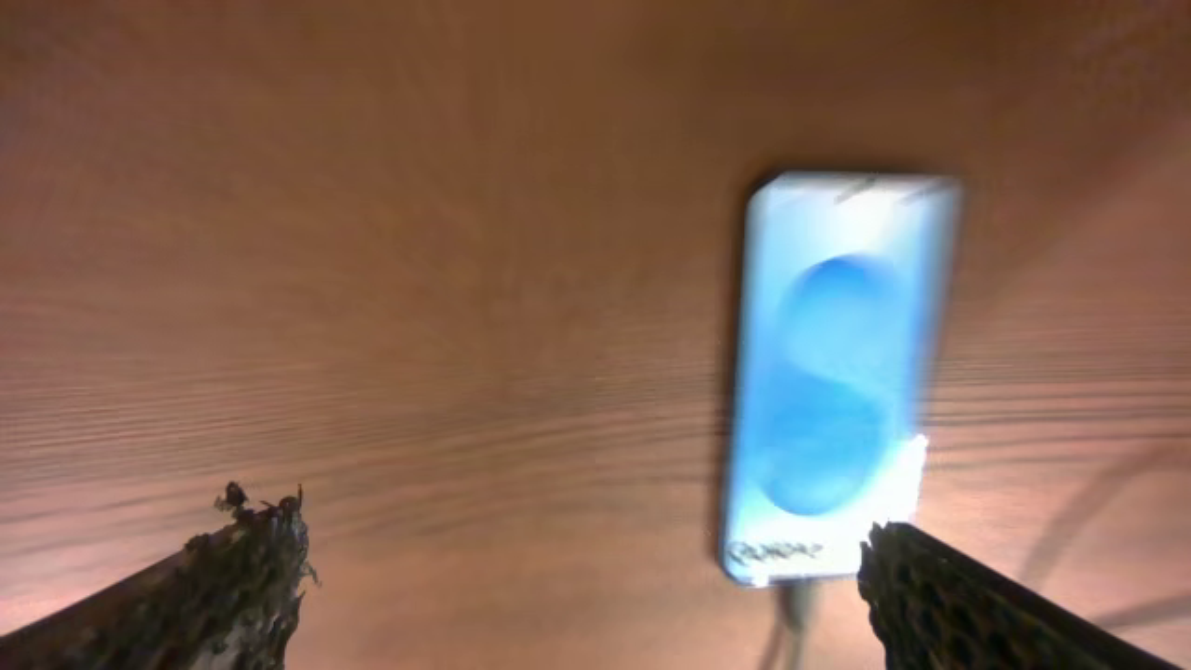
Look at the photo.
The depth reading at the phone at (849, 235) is 0.222 m.
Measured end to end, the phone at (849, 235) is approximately 0.163 m.
